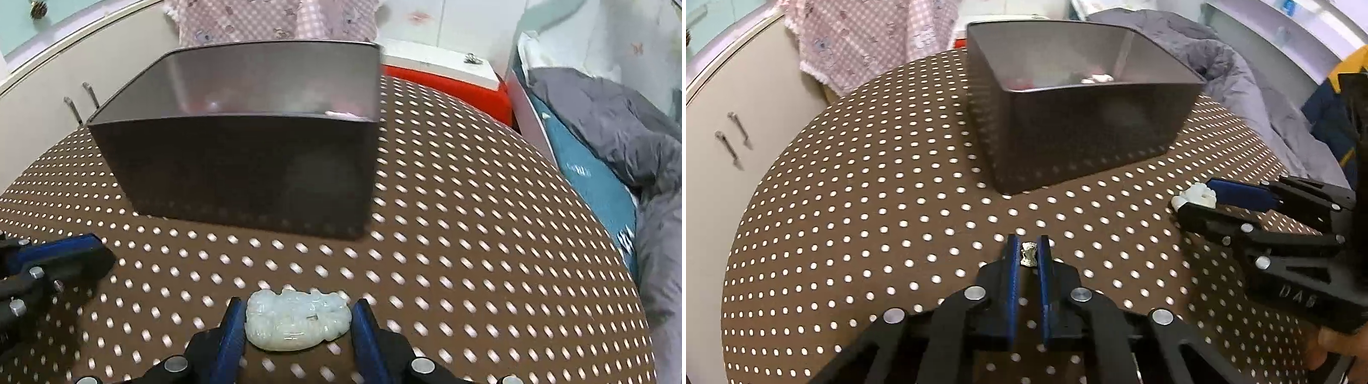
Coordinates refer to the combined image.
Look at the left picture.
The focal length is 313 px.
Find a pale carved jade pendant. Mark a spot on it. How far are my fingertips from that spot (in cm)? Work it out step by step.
Where the fingertips would meet: at (300, 315), depth ≈ 12.9 cm
Pale carved jade pendant: at (295, 325), depth ≈ 11.8 cm
Forward = object depth − fingertip depth = 11.8 − 12.9 = -1.1 cm
Right of the fingertips ≈ -0.2 cm
Down from the fingertips ≈ 0.0 cm
Straight-line distance = √(forward² + right² + down²) = √((-1.1)² + (-0.2)² + 0.0²) = 1.1 cm
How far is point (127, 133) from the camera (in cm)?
12.2
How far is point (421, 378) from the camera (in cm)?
6.8
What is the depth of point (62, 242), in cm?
13.4
